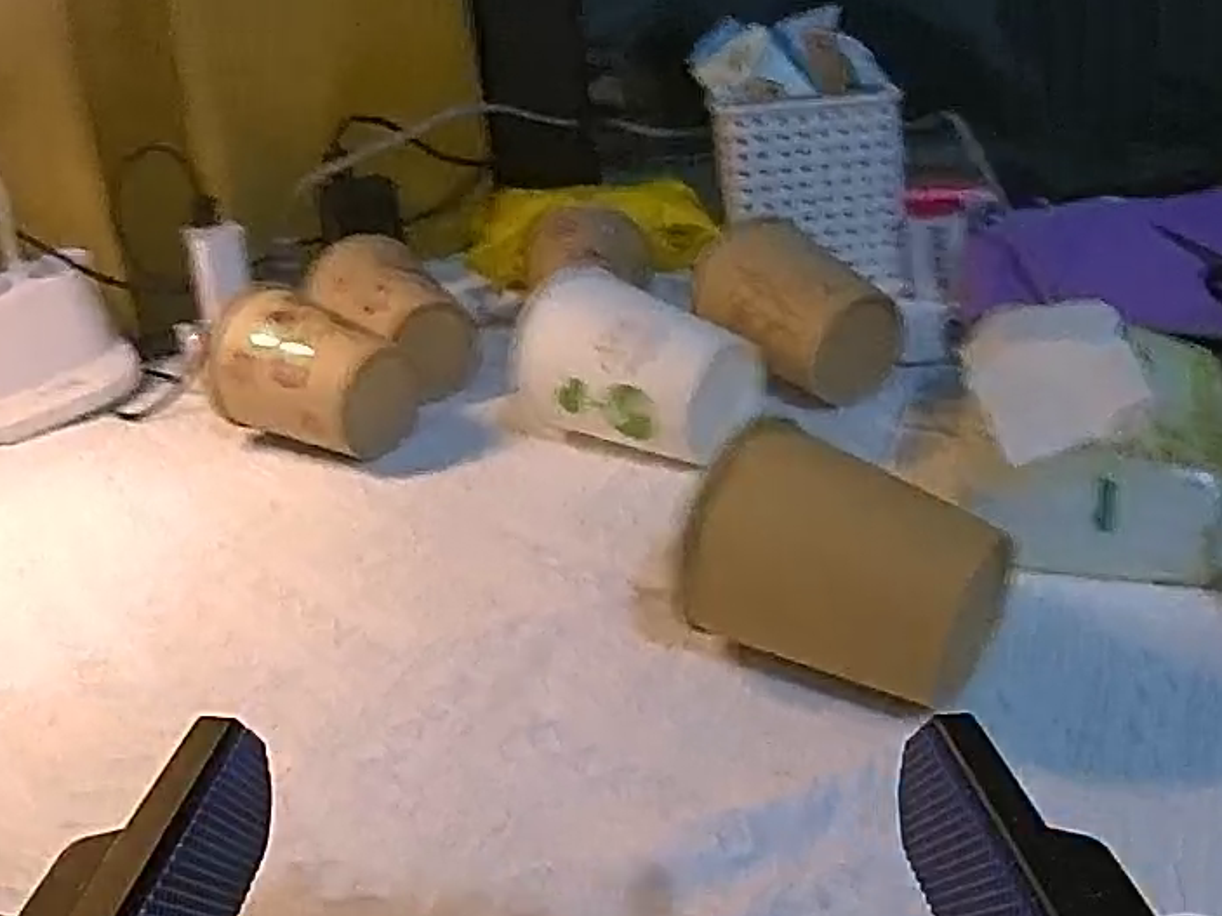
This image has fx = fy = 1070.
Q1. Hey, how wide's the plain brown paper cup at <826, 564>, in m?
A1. about 0.059 m

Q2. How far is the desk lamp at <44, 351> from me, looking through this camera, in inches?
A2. about 22.7 in

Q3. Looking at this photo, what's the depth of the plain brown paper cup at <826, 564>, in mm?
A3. about 279 mm

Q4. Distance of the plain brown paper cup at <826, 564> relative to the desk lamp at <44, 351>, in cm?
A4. about 49.2 cm

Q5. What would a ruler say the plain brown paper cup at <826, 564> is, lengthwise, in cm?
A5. about 8.9 cm

